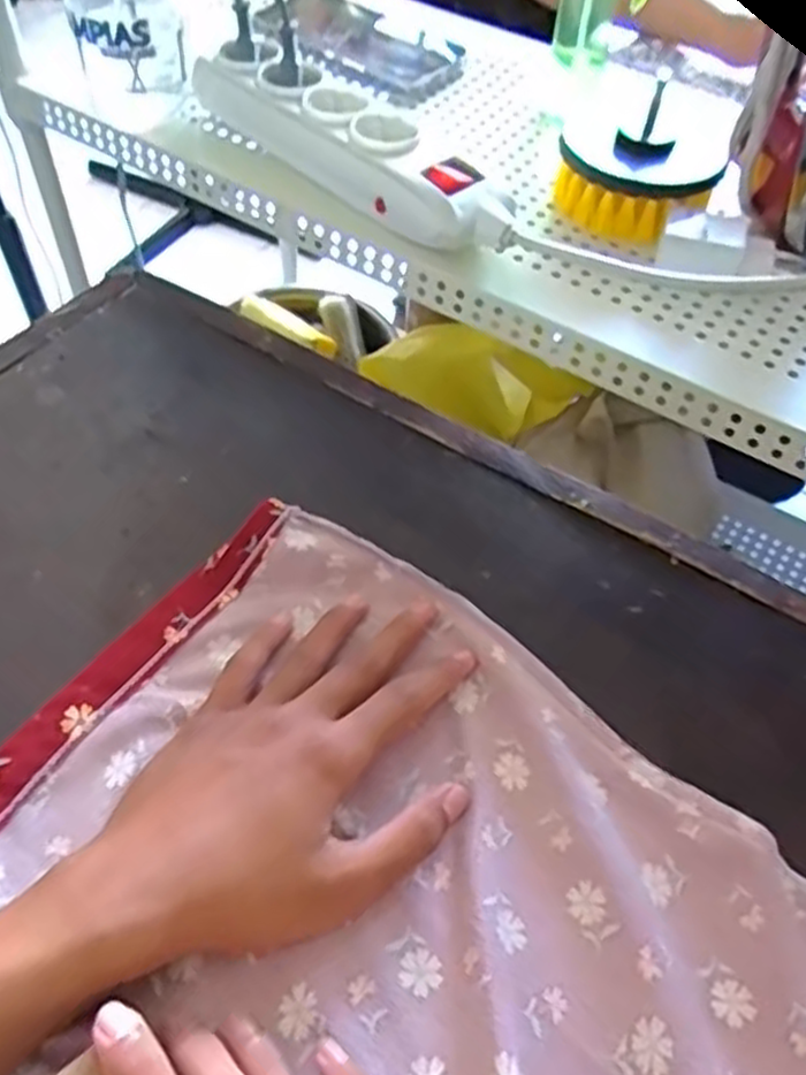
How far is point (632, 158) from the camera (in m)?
0.467
